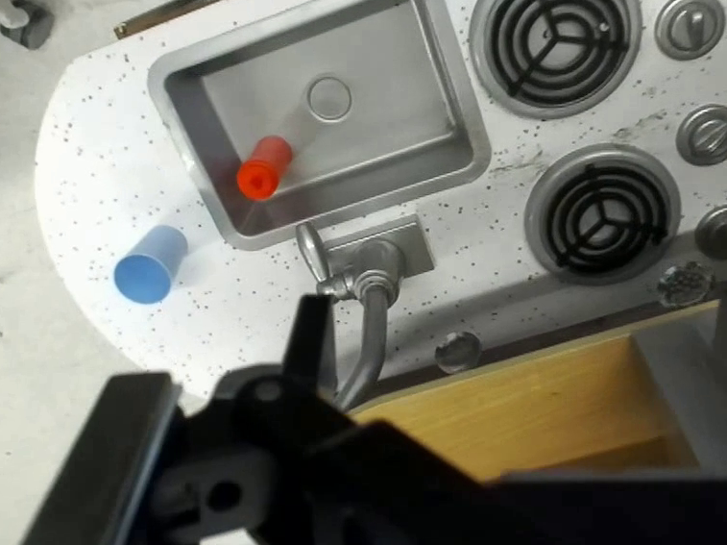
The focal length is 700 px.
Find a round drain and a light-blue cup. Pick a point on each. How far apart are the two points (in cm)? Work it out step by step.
Round drain: at (328, 96), depth ≈ 64.2 cm
Light-blue cup: at (145, 269), depth ≈ 55.6 cm
Offset in the image plane ≈ 20.5 cm
Depth offset = 64.2 − 55.6 = 8.6 cm
Straight-line distance = √(offset in the image plane² + depth offset²) = √(20.5² + 8.6²) = 22.2 cm
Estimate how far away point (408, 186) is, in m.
0.599
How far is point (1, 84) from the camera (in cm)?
112.5
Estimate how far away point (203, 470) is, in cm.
11.0
